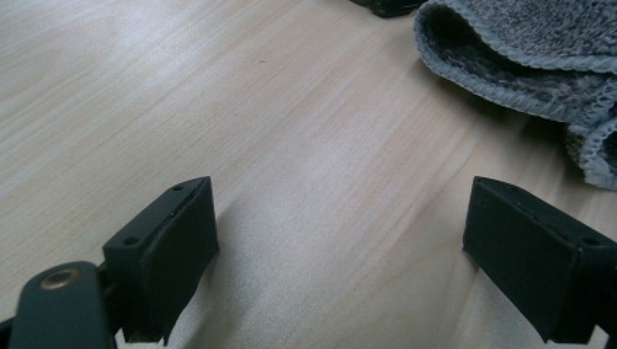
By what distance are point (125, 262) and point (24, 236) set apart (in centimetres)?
7.4

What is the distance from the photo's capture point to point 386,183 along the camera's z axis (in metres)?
0.115

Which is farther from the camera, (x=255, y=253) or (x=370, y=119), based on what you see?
(x=370, y=119)

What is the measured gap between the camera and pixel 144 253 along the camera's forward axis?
2.43 inches

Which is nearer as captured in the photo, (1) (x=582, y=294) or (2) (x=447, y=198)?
(1) (x=582, y=294)

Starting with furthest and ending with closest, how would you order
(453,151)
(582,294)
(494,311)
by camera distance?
1. (453,151)
2. (494,311)
3. (582,294)

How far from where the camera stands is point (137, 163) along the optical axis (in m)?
0.118

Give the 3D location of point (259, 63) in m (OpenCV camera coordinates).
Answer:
(-0.022, -0.051, 0.143)

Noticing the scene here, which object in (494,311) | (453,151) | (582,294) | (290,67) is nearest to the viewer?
(582,294)

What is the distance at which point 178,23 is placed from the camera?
156 millimetres

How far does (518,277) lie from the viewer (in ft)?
0.224

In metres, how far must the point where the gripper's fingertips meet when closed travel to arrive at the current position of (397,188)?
0.023

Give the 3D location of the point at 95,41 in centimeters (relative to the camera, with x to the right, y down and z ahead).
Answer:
(-10.2, -6.4, 15.0)

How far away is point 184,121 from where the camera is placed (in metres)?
0.128

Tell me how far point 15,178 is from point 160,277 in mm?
93

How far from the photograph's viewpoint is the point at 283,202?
0.365 feet

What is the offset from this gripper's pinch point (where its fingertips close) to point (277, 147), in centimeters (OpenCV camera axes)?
(-2.2, -1.8, 0.9)

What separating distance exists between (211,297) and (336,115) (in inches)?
3.20

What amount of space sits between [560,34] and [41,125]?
0.199m

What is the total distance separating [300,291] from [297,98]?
78mm

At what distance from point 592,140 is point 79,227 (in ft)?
0.568

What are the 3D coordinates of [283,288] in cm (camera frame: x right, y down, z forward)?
(-0.8, 3.5, 9.8)

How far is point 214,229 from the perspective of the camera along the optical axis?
0.095m

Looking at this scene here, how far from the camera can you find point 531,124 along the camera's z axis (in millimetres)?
129

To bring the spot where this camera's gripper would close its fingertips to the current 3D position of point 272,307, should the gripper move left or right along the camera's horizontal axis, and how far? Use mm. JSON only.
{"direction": "left", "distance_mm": 20}

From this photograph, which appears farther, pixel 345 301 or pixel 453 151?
pixel 453 151

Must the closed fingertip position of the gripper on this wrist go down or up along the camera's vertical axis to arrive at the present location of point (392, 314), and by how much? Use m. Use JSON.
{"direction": "down", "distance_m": 0.035}
